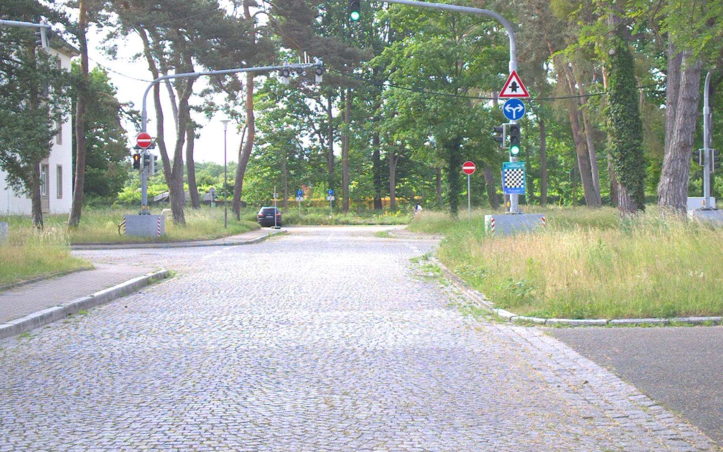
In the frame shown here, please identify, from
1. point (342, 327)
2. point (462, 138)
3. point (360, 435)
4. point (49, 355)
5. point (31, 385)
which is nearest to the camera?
point (360, 435)

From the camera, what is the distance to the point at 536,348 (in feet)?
48.4

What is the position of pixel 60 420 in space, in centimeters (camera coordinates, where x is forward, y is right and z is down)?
(956, -212, 136)

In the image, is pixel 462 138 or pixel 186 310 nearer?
pixel 186 310

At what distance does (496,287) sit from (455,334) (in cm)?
681

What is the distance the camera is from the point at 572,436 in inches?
361

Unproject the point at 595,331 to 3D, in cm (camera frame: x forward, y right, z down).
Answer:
(1627, 280, 126)

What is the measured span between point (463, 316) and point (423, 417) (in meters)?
8.69

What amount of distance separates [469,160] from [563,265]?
1849 inches

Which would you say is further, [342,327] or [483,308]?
[483,308]

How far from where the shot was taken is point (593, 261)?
2111cm

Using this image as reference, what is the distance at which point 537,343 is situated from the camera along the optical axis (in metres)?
15.3

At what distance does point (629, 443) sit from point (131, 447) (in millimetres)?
3226

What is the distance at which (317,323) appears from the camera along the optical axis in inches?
659

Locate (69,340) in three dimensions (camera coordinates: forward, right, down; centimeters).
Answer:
(1531, -329, 128)

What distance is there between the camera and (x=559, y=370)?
12667 mm

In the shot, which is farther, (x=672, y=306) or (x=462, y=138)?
(x=462, y=138)

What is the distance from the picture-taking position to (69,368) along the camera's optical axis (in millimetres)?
12539

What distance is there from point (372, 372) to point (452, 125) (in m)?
53.3

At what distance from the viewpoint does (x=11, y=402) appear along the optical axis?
34.3 ft

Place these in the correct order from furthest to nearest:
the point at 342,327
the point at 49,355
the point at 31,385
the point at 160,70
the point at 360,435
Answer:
the point at 160,70, the point at 342,327, the point at 49,355, the point at 31,385, the point at 360,435

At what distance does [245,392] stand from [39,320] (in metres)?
7.04

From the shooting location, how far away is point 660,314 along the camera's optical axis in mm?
17050
